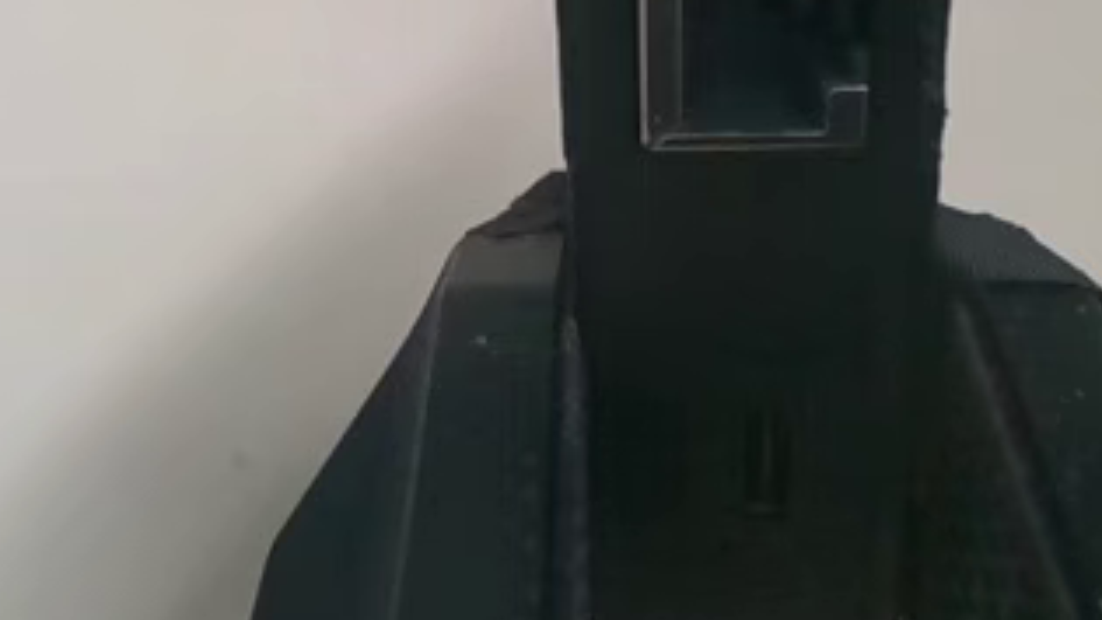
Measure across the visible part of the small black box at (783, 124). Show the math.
Actual span ~ 2.0 cm
Opposite edges: (564, 124), (942, 124)
Apparent span = 942 - 564 = 378 px
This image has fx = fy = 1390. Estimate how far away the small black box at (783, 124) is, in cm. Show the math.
Depth = focal length * actual span / apparent span = 1390 * 2.0 / 378 = 7.4 cm
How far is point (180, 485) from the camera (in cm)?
15.2
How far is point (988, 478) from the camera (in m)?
0.07
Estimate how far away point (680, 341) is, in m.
0.08
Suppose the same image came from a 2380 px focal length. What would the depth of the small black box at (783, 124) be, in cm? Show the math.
Depth = focal length * actual span / apparent span = 2380 * 2.0 / 378 = 12.6 cm
